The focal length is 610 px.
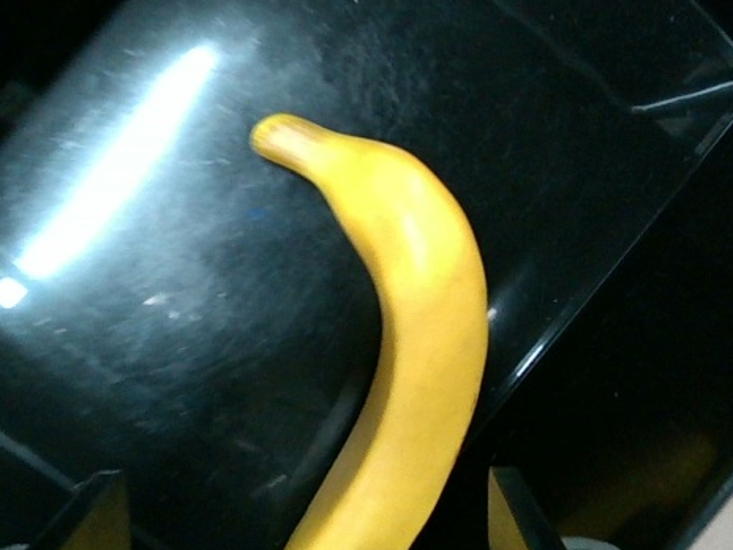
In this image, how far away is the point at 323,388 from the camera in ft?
0.788

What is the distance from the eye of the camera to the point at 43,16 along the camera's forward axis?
0.197m

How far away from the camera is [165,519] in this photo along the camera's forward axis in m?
0.236

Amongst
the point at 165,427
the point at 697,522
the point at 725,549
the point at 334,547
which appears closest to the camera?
the point at 697,522

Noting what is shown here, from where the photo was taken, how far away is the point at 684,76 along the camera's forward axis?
24.8cm

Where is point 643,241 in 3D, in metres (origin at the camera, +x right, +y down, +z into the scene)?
(0.113, -0.014, 0.251)

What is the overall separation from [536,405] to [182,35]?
19.0 cm

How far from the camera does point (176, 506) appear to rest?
0.236m

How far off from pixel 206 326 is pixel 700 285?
0.579 ft

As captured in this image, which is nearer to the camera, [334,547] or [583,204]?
[334,547]

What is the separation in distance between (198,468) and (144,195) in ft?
0.347

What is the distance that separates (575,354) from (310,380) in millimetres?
103

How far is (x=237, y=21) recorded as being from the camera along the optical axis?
0.711 ft

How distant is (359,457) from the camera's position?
8.46 inches

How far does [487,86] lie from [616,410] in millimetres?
126

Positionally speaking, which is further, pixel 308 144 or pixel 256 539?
pixel 256 539

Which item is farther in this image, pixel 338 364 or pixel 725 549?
pixel 725 549

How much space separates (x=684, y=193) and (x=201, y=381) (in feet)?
0.677

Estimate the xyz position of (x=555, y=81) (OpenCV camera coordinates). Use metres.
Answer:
(0.074, -0.076, 0.239)

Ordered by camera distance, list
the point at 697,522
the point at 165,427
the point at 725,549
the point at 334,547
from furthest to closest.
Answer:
the point at 725,549
the point at 165,427
the point at 334,547
the point at 697,522

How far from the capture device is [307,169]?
21.1 cm

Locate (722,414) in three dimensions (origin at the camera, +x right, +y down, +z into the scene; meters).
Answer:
(0.098, 0.039, 0.172)

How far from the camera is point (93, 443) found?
22.8cm
